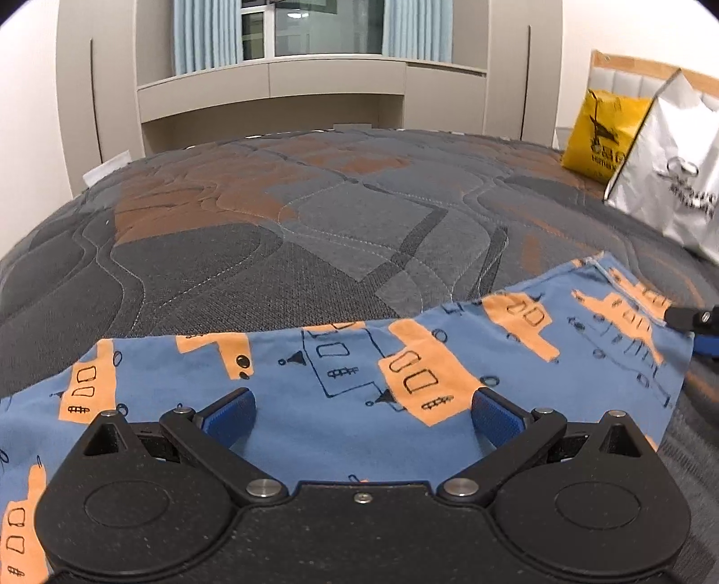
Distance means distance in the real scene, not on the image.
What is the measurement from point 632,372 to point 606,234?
32.5 centimetres

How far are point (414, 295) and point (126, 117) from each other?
188.4 cm

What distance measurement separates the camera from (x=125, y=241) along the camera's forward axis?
353 millimetres

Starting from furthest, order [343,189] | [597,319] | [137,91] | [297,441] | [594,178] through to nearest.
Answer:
[137,91]
[594,178]
[343,189]
[597,319]
[297,441]

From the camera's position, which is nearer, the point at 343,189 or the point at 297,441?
the point at 297,441

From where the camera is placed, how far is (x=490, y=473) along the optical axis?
0.067m

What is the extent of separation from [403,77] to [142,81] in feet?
4.615

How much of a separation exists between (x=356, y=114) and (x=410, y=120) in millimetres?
467

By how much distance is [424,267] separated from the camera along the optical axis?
29.5 cm

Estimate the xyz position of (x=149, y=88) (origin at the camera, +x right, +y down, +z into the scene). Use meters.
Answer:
(-1.092, -1.130, 1.161)

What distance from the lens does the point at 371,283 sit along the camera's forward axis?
0.880 feet

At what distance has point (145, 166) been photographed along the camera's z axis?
79.3cm

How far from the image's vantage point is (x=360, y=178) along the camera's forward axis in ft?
1.762

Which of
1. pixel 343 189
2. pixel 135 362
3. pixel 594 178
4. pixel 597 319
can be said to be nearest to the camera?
pixel 135 362

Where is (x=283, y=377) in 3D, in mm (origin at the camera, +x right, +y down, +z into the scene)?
(-44, 35, 175)

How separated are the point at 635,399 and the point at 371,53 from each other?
2.636 meters

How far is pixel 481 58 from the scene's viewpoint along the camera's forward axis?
148.2cm

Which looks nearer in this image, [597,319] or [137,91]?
[597,319]

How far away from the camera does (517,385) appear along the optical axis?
0.565 ft

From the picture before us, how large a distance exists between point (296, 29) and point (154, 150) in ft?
4.339

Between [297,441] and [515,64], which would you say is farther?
[515,64]

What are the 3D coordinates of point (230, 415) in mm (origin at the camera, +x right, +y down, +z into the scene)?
(-50, 39, 115)

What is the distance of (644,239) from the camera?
0.412 m
